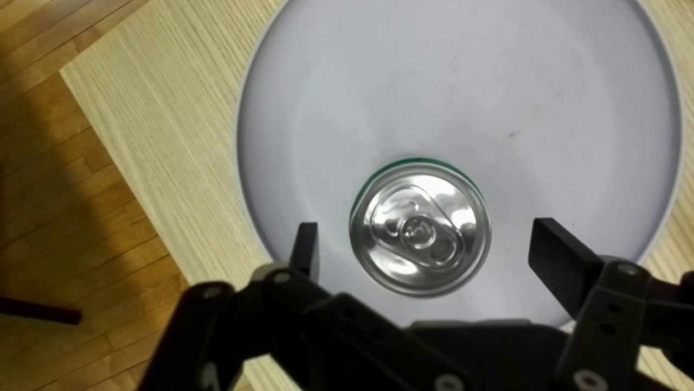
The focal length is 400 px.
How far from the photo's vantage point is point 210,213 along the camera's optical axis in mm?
281

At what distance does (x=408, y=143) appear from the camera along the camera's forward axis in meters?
0.258

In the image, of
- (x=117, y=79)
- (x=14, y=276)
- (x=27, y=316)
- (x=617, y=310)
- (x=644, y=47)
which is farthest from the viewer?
(x=14, y=276)

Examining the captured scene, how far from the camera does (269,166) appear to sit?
26.9 cm

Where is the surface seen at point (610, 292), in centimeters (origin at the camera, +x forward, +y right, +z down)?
(10.0, 6.6, 2.5)

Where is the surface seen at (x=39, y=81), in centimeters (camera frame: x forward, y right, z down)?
(123.2, -95.9, -35.4)

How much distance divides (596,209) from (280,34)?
0.229 m

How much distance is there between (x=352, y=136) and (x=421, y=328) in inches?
7.08

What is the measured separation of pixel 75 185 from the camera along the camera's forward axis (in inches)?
48.57

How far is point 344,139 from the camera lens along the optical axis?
0.263 metres

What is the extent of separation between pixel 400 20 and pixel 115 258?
4.179 ft

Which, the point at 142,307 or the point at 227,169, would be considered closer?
the point at 227,169

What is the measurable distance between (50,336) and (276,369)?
4.562 feet

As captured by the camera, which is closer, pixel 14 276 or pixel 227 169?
pixel 227 169

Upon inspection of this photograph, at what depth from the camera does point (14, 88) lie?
49.16 inches

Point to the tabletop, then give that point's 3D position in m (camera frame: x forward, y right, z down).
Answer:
[163,136], at (0.283, -0.133, -0.042)

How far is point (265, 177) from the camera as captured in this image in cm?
27.0

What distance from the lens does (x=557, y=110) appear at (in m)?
0.245
